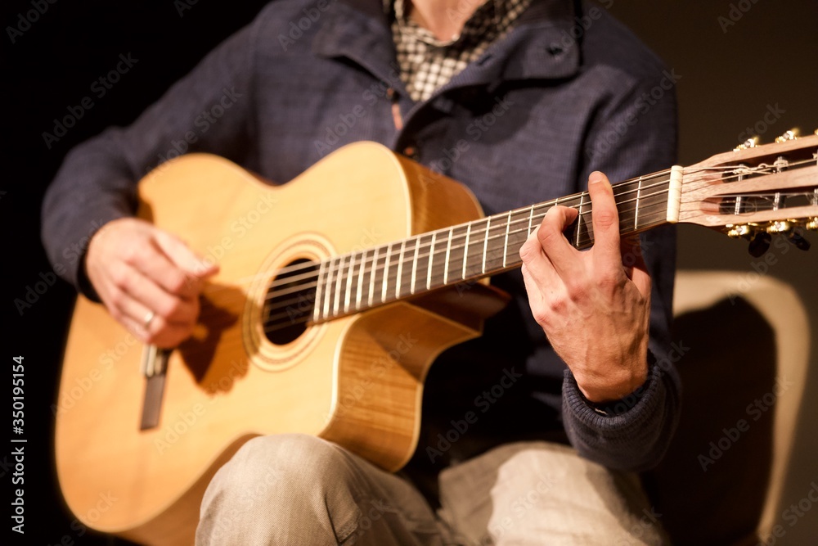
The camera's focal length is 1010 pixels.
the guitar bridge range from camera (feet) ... 4
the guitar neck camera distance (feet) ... 3
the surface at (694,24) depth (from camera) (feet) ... 4
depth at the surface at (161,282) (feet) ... 4
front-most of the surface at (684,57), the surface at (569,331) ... surface at (569,331)
